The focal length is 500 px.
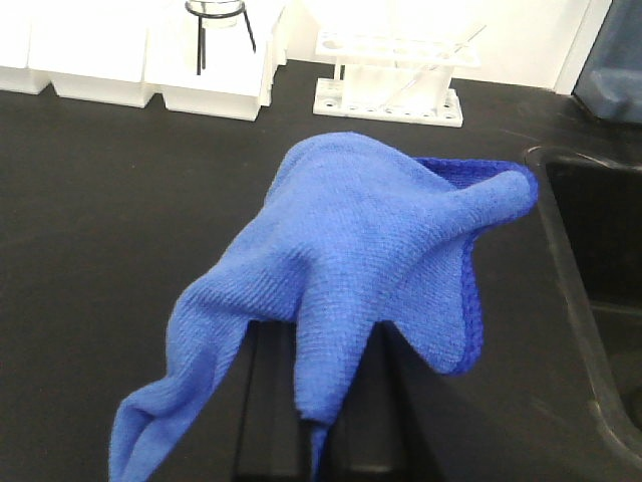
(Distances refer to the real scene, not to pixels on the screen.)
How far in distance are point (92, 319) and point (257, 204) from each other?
0.692 ft

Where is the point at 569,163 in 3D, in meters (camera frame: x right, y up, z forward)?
(0.335, 0.083, 0.680)

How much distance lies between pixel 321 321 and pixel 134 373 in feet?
1.177

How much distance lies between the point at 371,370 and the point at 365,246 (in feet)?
0.086

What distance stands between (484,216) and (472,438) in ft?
0.196

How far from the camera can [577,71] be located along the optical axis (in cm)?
79.0

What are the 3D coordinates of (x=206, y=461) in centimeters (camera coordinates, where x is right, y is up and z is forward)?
(-1.6, -3.4, 7.1)

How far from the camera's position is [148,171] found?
603 mm

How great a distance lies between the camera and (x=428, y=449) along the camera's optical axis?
7.1 cm

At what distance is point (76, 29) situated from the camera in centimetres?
65.5

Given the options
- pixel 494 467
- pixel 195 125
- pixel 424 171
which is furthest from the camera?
pixel 195 125

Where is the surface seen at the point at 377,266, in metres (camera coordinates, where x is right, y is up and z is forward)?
(0.012, -0.009, 0.106)

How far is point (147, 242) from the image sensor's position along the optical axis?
1.685 feet

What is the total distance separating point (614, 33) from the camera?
2.404ft

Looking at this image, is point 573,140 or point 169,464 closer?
point 169,464

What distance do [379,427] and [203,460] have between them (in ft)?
0.099

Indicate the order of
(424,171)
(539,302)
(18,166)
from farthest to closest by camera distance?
(18,166) → (539,302) → (424,171)

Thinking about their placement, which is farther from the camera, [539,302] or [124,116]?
[124,116]

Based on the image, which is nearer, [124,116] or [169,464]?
[169,464]

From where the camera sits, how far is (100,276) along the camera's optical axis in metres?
0.476

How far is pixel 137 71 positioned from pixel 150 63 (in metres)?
0.020

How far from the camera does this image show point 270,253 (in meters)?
0.113

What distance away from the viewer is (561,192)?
0.707m
